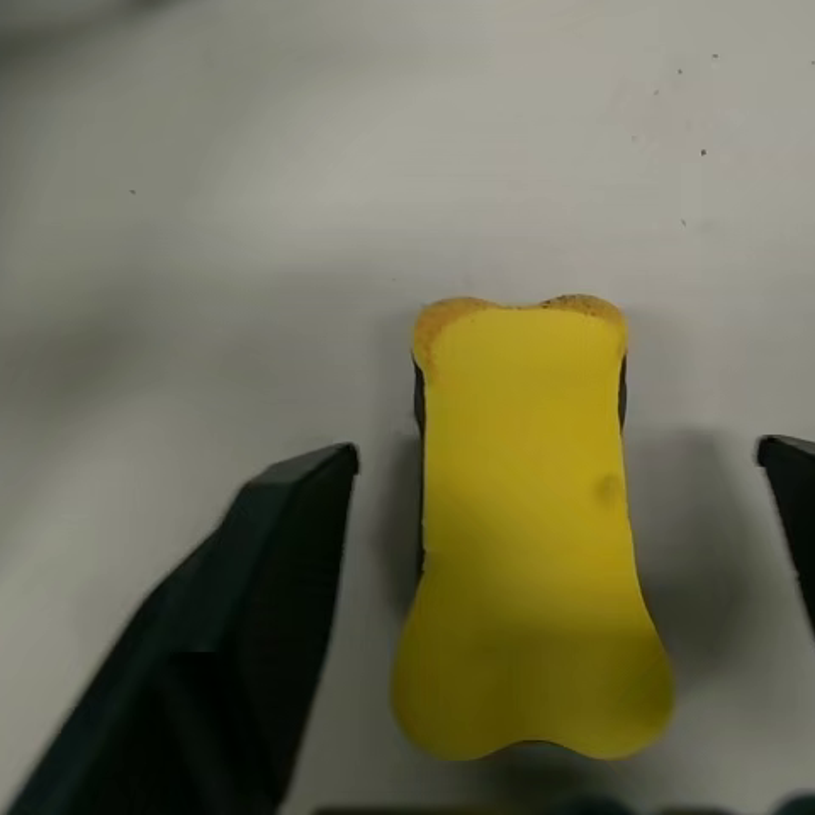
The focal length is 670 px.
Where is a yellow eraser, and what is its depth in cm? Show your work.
Location: (532, 644)
Edges: (533, 306), (533, 739)
Span in the image = 739 - 306 = 433 px
Real span ≈ 6.3 cm
Distance = focal length * real span / span in the image = 670 * 6.3 / 433 = 9.7 cm
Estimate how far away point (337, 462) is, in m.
0.089
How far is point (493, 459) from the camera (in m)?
0.099
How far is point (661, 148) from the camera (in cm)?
14.7
